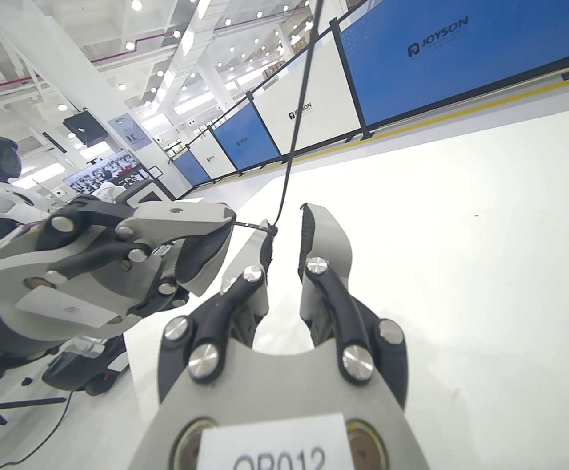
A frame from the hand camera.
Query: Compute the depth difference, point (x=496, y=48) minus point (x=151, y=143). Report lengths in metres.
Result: -2.55
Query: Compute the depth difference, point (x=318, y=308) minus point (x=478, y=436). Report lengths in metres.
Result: -0.03
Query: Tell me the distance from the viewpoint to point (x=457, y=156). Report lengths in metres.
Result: 0.32
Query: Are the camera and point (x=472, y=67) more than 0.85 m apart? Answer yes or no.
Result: Yes.
